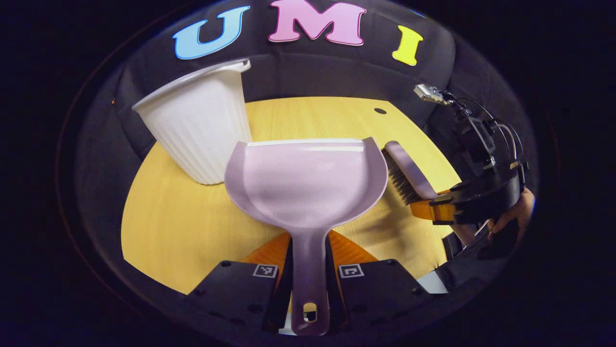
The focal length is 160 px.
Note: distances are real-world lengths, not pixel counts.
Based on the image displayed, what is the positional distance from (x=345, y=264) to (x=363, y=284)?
25 millimetres

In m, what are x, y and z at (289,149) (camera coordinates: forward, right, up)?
(0.179, -0.021, 0.035)

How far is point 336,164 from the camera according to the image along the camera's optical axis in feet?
0.581

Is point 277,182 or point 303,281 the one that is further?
point 277,182

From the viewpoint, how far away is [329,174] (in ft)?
0.567

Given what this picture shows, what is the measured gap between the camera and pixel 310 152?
0.588 feet

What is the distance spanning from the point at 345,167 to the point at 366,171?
0.085 ft

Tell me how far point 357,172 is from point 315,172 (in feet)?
0.164

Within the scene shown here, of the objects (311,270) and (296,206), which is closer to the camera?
(311,270)

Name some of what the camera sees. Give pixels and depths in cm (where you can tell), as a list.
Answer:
- yellow table (178, 231)
- pale lilac dustpan (305, 181): 16.9 cm
- broom (406, 166)
- white ribbed garbage bin (199, 130)

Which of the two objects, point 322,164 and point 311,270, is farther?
point 322,164

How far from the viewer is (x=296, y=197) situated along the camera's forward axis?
0.533 ft

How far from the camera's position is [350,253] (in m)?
0.094

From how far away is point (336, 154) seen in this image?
0.590ft

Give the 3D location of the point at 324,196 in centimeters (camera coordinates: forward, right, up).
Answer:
(16.4, 1.9, -2.6)

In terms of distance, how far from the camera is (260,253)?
0.094 meters

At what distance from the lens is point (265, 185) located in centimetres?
16.6

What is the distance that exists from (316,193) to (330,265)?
0.094 meters
